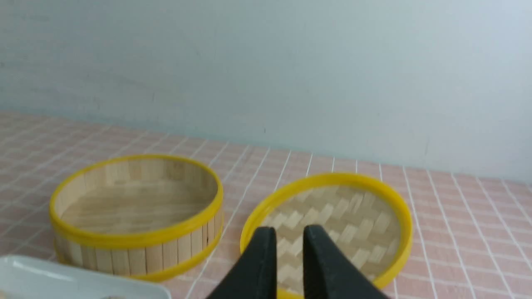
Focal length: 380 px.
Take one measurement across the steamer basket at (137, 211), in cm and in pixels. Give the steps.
Actual size: about 21.7 cm
Opposite edges: (50, 207), (222, 224)
Size in the image = sqrt((222 - 50)^2 + (224 - 207)^2) = 173 px
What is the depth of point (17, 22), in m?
0.877
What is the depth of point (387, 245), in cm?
46.8
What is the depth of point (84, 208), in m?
0.546
